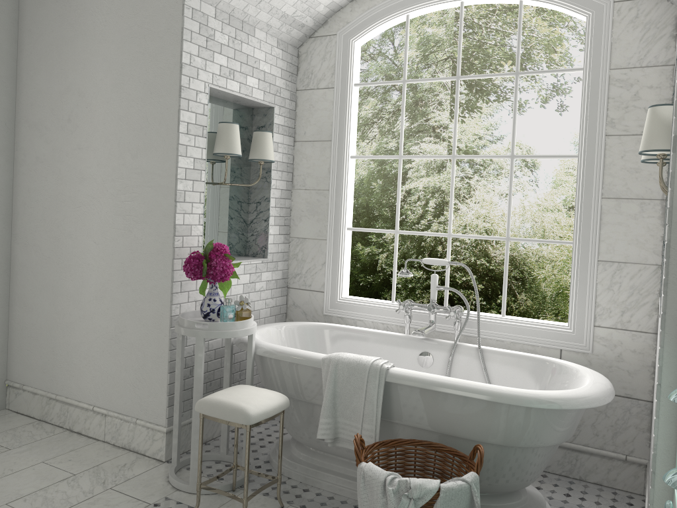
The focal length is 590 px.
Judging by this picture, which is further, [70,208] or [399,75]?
[399,75]

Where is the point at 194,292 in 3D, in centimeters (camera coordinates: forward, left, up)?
(358, 88, -38)

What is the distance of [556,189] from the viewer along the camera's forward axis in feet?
27.5

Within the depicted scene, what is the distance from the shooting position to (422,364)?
143 inches

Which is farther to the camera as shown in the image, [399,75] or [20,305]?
[399,75]

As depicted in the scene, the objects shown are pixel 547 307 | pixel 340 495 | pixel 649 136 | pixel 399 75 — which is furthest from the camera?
pixel 399 75

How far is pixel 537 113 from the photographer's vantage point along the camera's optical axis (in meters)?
8.49

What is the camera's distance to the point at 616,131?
3383mm

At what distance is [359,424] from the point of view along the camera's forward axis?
289 cm

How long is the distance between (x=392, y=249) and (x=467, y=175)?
5.55 ft

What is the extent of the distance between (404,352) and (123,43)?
2.59 meters

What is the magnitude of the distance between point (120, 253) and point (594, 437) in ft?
10.0

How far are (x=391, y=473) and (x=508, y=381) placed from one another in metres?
1.31

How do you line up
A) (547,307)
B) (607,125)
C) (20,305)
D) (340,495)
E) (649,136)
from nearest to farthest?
1. (649,136)
2. (340,495)
3. (607,125)
4. (20,305)
5. (547,307)

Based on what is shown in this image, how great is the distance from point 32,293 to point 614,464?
153 inches

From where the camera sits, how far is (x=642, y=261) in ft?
10.9

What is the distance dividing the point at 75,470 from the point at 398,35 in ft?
26.5

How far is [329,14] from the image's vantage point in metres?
4.25

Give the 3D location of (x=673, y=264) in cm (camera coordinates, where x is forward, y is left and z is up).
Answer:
(220, -126, -13)

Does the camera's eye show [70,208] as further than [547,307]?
No

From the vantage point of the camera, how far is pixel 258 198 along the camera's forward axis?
4.26 meters

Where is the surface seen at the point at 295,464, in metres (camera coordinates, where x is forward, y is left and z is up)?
(3.33, 0.25, -1.34)

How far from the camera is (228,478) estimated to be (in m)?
3.29
